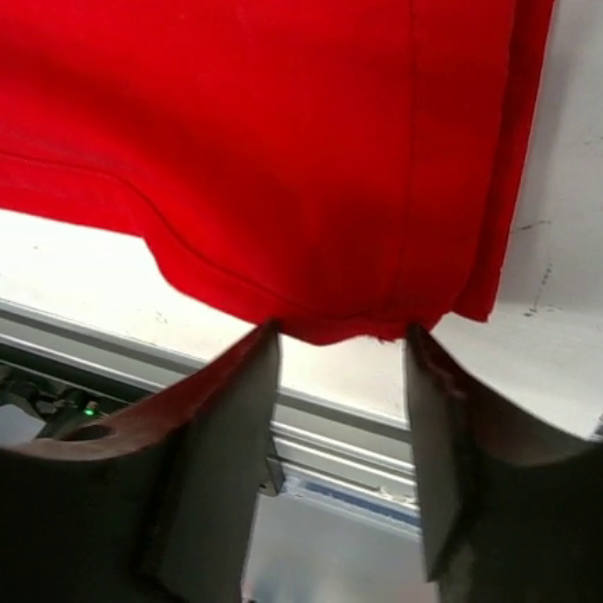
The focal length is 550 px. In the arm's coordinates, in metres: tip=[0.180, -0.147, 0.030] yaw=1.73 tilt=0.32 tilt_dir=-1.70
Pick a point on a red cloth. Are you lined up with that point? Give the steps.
Red cloth: at (298, 109)
Going straight down, the gripper lands at: (349, 322)
Gap right in the picture ≈ -0.014 m
Gap up in the picture ≈ 0.058 m
Picture right, in the arm's axes = (cos(yaw), sin(yaw)) = (cos(1.73), sin(1.73)) = (-0.159, 0.987)
Picture up, in the arm's axes = (-sin(yaw), cos(yaw)) = (-0.987, -0.159)
Move = gap right · picture right + gap up · picture up = -0.014 · (-0.159, 0.987) + 0.058 · (-0.987, -0.159) = (-0.055, -0.023) m
Target = tip + move = (0.180, -0.147) + (-0.055, -0.023) = (0.125, -0.170) m
Distance to move = √((-0.055)² + (-0.023)²) = 0.060 m
Lined up (within 0.02 m)? 0.060 ≥ 0.02, so no
